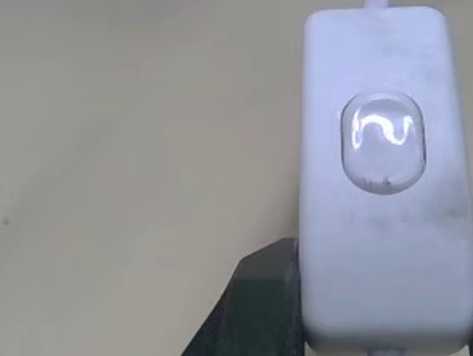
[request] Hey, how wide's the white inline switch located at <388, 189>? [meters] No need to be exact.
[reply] 0.02 meters
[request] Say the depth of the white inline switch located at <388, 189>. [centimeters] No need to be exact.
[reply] 9 centimeters
